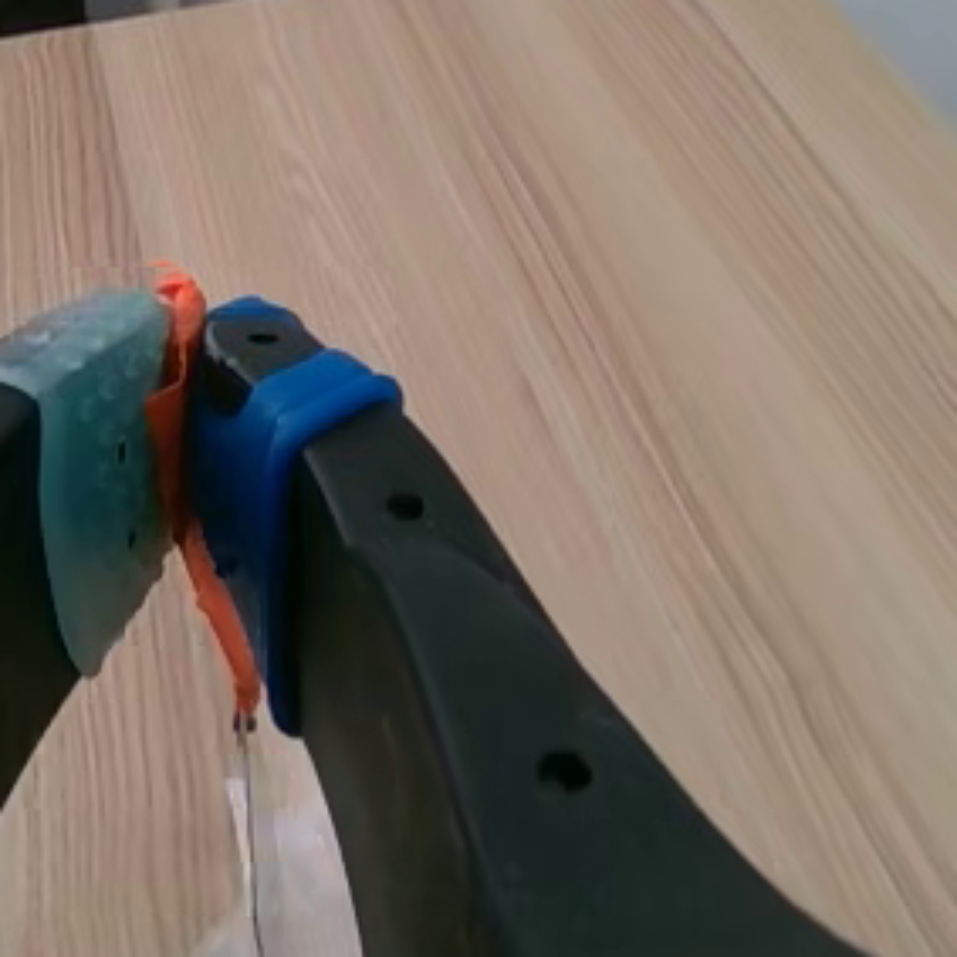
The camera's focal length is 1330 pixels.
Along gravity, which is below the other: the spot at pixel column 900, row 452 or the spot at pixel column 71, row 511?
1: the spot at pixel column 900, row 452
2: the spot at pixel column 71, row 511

1

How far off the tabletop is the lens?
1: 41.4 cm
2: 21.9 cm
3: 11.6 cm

1

